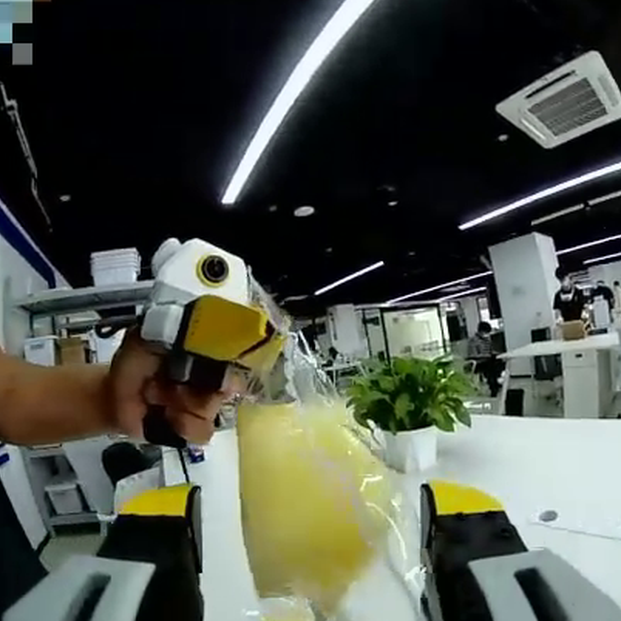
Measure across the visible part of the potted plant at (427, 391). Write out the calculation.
True size: about 25.9 cm
Edges: (384, 431), (455, 366)
Size in pixels = sqrt((455 - 384)^2 + (431 - 366)^2) = 96 px
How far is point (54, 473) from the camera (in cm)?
190.7
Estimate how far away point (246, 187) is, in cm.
280.9
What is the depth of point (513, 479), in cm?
61.3
